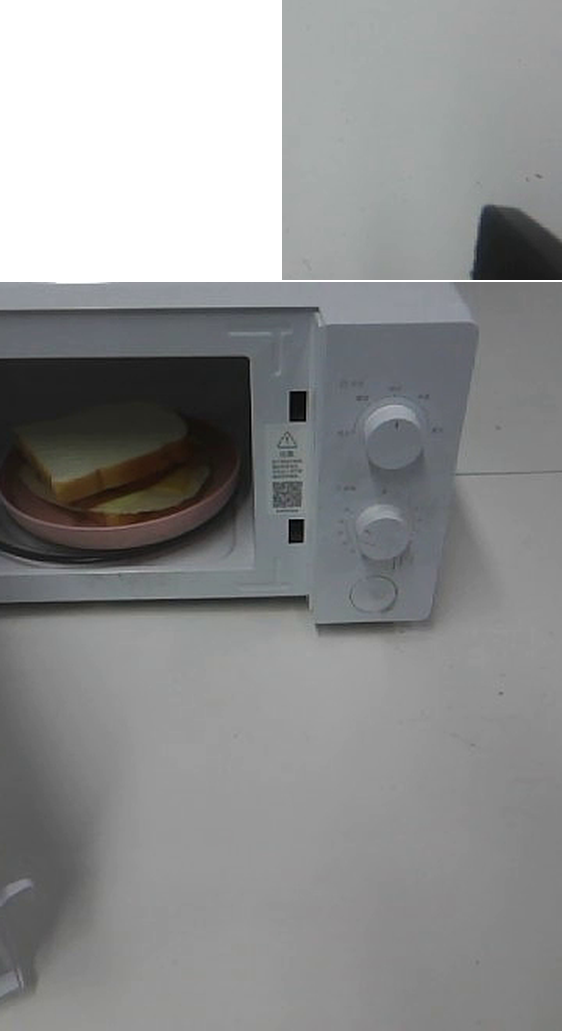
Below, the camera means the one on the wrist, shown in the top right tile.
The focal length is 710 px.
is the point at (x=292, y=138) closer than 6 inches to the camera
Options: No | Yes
No
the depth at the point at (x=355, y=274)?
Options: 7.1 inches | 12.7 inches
12.7 inches
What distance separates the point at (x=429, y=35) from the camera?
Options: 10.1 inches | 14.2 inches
14.2 inches
